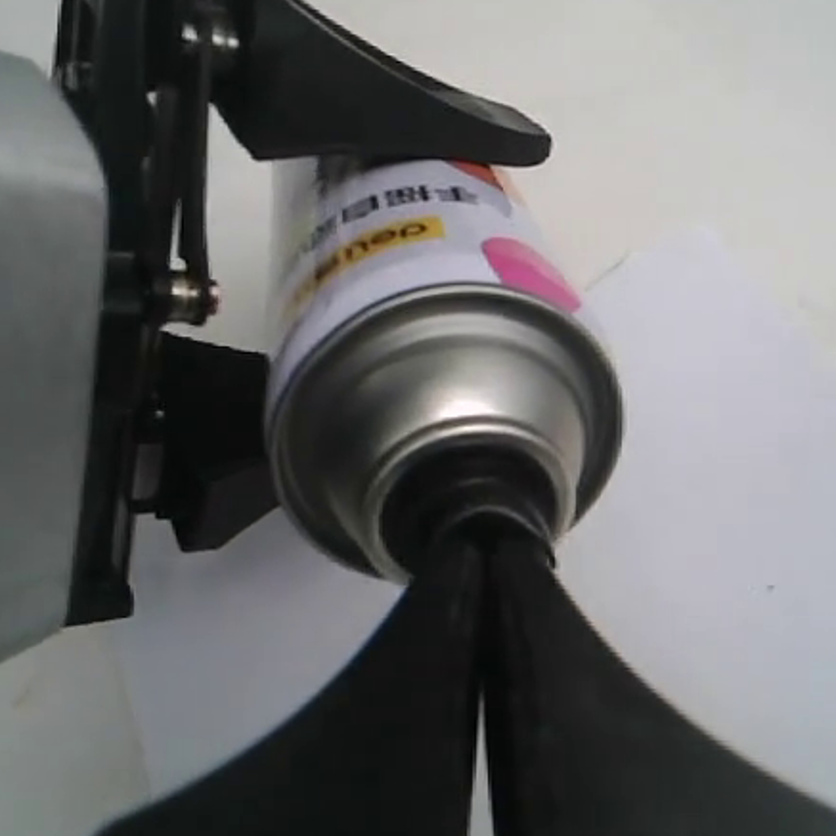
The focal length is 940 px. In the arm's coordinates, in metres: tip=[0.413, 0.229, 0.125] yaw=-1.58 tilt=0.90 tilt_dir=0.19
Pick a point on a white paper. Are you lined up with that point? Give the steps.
White paper: pixel (777, 546)
Spot straight below the gripper: (589, 792)
Offset right in the picture ≈ 0.053 m
Offset up in the picture ≈ 0.061 m
Picture right, in the arm's axes = (cos(yaw), sin(yaw)) = (cos(-1.58), sin(-1.58)) = (-0.009, -1.000)
Picture up, in the arm's axes = (-sin(yaw), cos(yaw)) = (1.000, -0.009)
Move = offset right × picture right + offset up × picture up = 0.053 × (-0.009, -1.000) + 0.061 × (1.000, -0.009) = (0.061, -0.054) m
New position = tip + move = (0.413, 0.229) + (0.061, -0.054) = (0.474, 0.175) m
Length of the move = √(0.061² + (-0.054)²) = 0.081 m
Lined up (within 0.02 m)? 0.081 ≥ 0.02, so no
